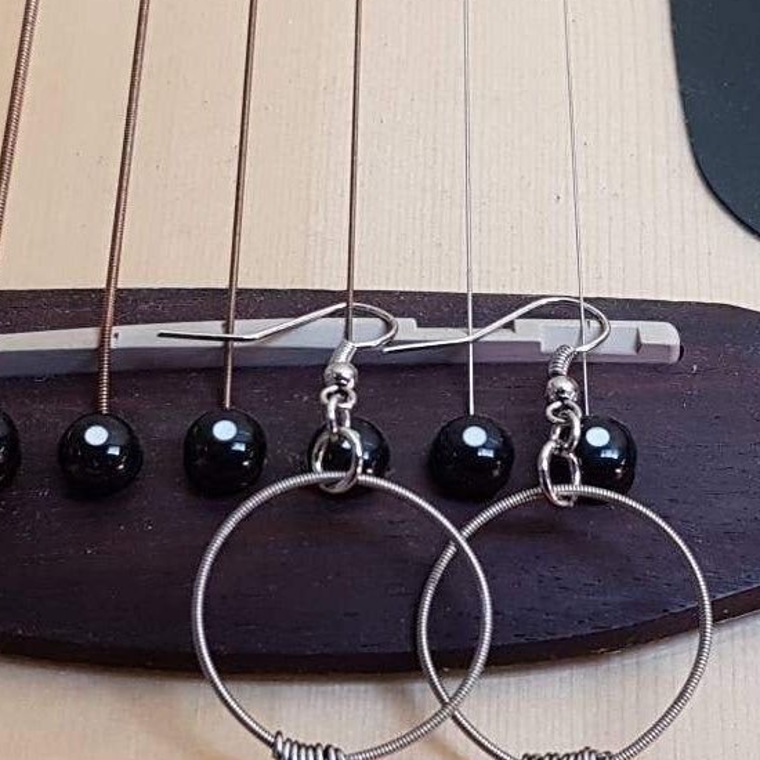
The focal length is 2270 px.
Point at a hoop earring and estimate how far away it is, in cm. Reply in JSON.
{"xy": [339, 485], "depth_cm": 19.6}
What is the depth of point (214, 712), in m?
0.193
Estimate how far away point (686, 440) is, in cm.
20.5
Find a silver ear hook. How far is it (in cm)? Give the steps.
Pixel: (296, 325)
Edges: (158, 335), (397, 322)
Apparent size = sqrt((397 - 158)**2 + (335 - 322)**2) = 239 px
Physical size ~ 2.2 cm
Distance from the camera = focal length * physical size / apparent size = 2270 * 2.2 / 239 = 20.9 cm
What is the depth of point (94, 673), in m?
0.195
